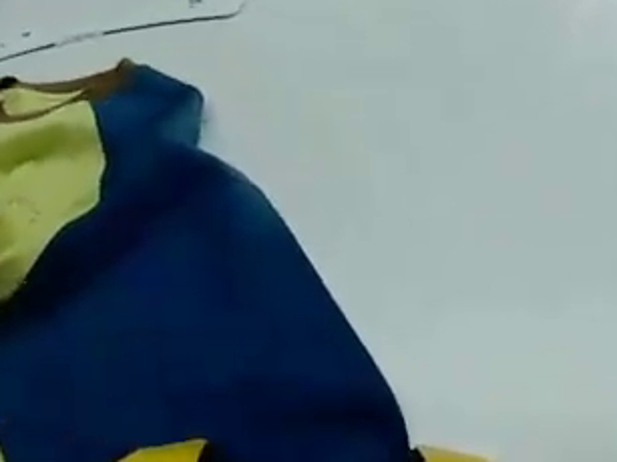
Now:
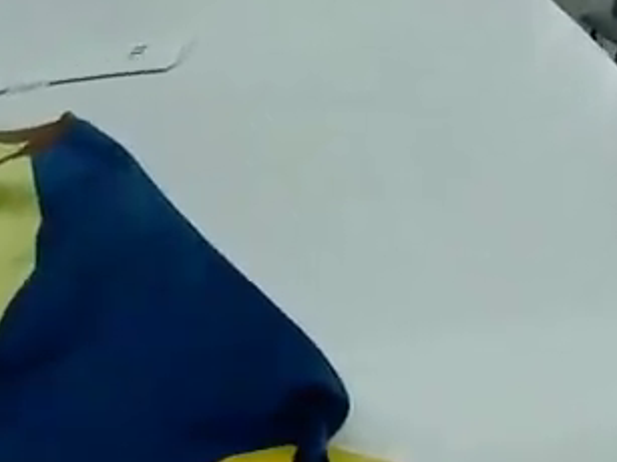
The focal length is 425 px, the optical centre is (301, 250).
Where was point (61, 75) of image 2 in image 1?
[115, 24]
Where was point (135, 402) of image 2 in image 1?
[244, 333]
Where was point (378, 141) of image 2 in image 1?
[456, 83]
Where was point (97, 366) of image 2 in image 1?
[196, 297]
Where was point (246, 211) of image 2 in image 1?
[337, 144]
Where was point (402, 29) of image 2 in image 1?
out of view
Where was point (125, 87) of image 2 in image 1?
[186, 33]
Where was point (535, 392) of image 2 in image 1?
out of view
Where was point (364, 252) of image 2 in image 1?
[460, 183]
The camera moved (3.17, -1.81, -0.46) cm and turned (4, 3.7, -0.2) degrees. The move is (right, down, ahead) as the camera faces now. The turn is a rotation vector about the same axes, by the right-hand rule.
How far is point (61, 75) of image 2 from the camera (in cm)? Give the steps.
Same point in image 1: (115, 24)
Lens distortion: too large to triangulate
Estimated depth ~ 31.6 cm
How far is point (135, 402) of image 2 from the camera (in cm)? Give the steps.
Same point in image 1: (244, 333)
Lens distortion: too large to triangulate
Estimated depth ~ 13.5 cm
